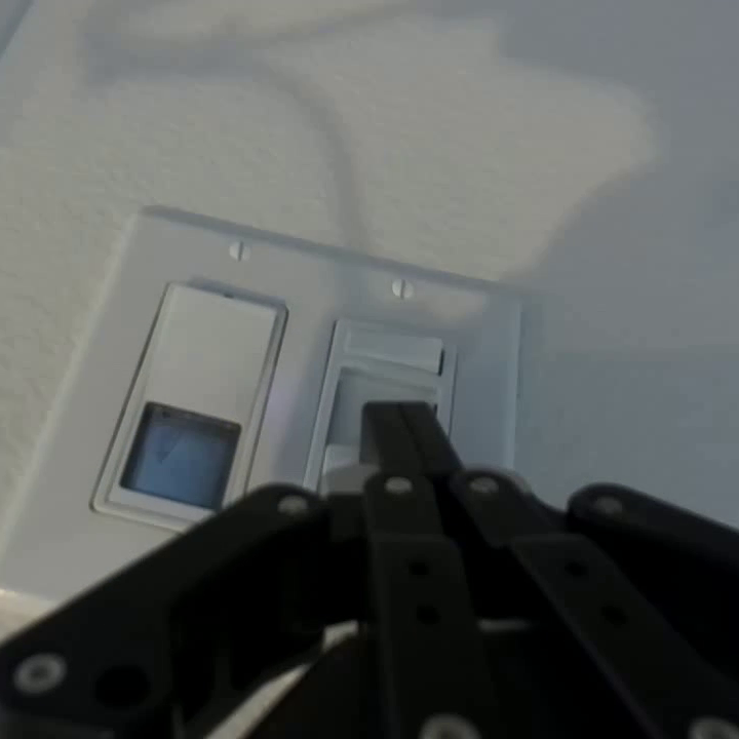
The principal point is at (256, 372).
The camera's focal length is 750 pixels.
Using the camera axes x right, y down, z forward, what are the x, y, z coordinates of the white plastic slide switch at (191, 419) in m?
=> [-0.016, 0.012, 0.183]
